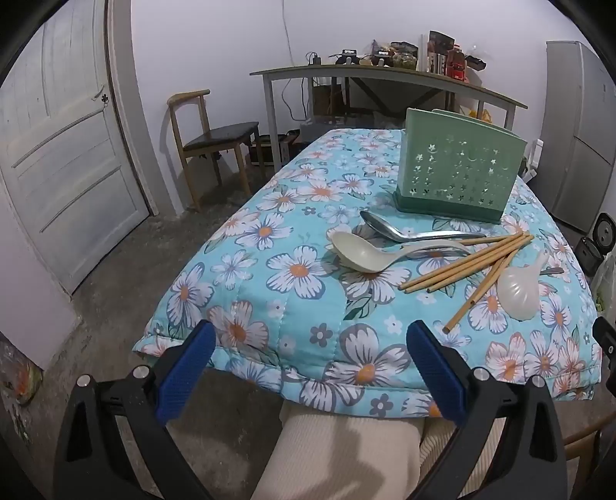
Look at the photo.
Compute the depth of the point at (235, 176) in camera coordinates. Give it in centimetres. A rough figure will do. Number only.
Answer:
162
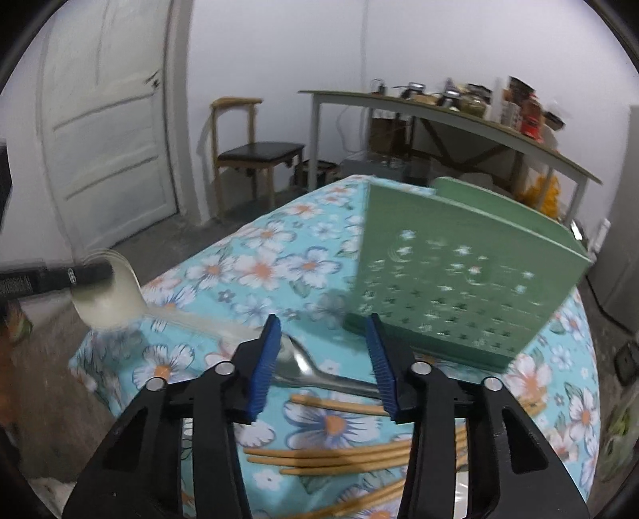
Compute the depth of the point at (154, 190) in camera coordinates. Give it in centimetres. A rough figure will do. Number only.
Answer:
119
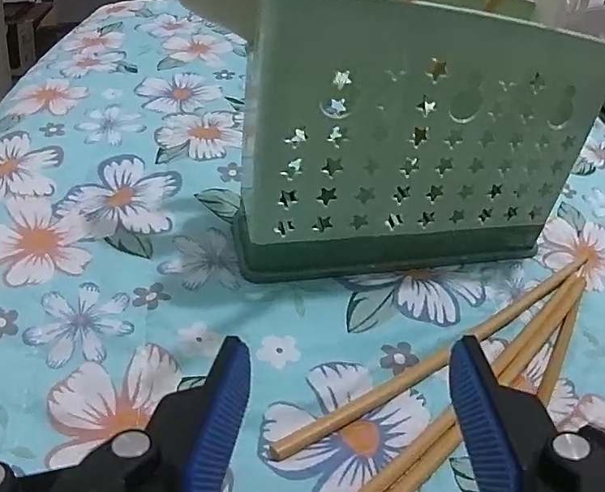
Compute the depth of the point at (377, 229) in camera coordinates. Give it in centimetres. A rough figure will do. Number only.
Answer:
25
